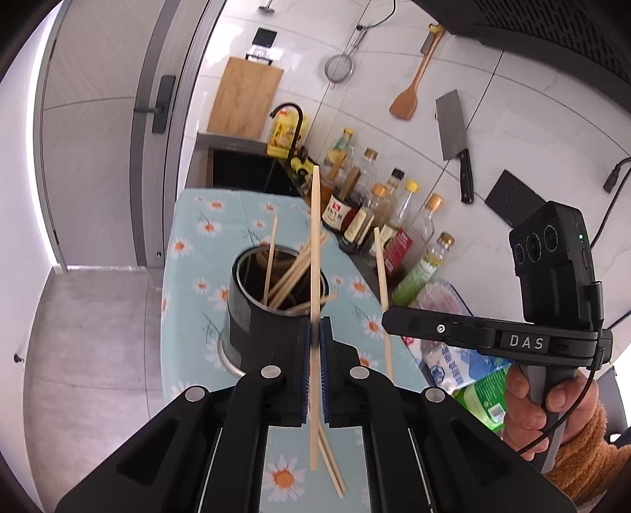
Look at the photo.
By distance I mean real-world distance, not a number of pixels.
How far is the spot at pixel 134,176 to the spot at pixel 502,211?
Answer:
About 1421 mm.
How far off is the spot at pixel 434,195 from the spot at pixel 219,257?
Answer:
The distance is about 476 mm.
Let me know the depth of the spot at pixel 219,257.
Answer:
467 mm.
